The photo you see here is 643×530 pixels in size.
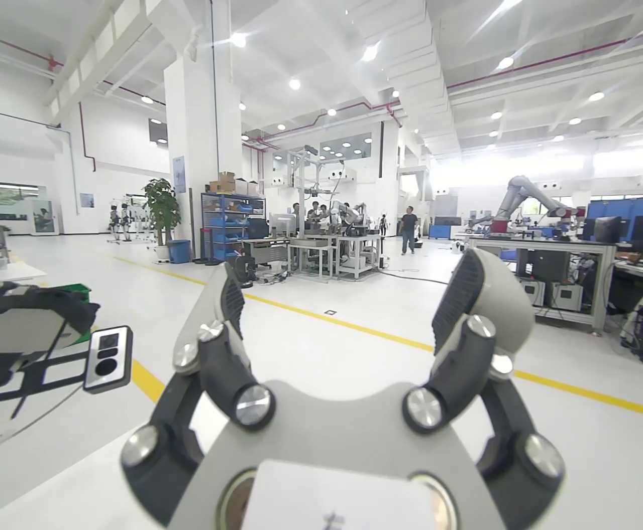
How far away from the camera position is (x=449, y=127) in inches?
304.72

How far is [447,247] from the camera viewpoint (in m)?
8.086

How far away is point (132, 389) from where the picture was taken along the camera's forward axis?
1.437m

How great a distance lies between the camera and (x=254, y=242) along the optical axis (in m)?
4.231

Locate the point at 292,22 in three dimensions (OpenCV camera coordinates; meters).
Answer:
(-1.194, -5.516, 5.484)

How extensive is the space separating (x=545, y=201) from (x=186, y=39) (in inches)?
280.22

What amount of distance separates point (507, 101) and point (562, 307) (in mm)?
7740

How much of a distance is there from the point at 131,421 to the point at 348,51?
8128mm

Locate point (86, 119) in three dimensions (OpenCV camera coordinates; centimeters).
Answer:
(-752.4, -381.9, 660.5)

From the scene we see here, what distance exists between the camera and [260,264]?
4.530 metres

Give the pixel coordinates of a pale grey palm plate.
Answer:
(331, 426)

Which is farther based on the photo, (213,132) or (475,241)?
(213,132)

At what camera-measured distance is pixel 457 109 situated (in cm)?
781.9

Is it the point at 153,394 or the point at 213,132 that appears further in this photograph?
the point at 213,132

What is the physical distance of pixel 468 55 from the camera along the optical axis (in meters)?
6.478

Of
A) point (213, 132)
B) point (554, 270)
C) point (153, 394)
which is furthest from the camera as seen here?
point (213, 132)

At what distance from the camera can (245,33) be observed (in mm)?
5704

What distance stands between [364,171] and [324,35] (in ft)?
13.173
